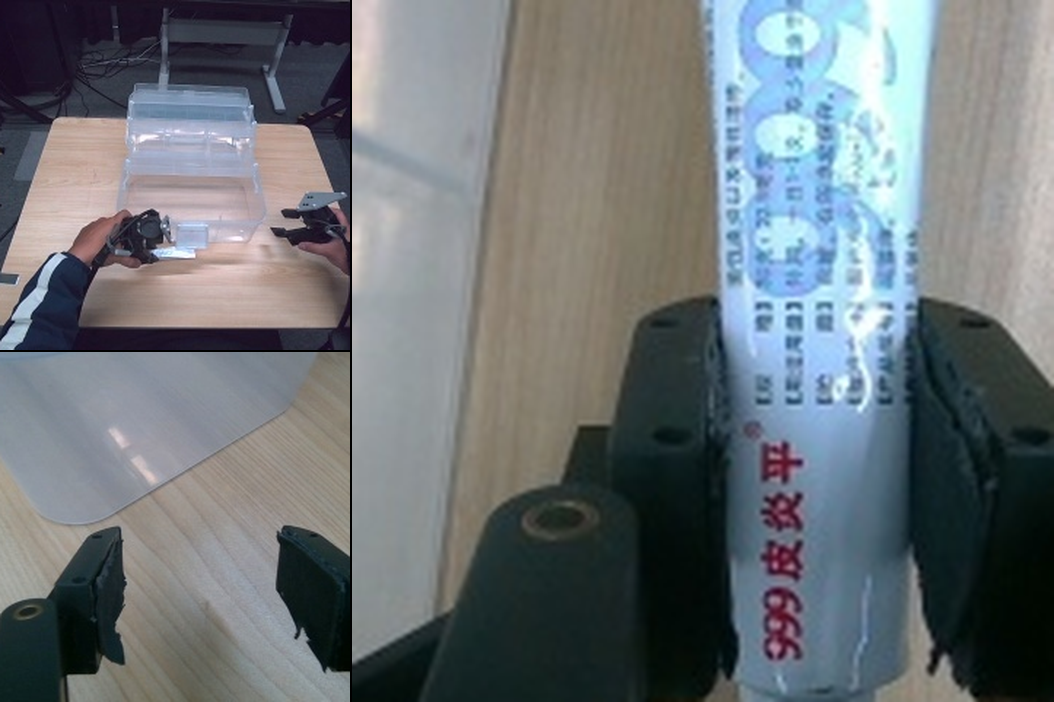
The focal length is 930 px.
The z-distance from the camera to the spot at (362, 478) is 14.7cm.
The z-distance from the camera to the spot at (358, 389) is 14.7cm.
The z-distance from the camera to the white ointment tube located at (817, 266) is 9.5cm.
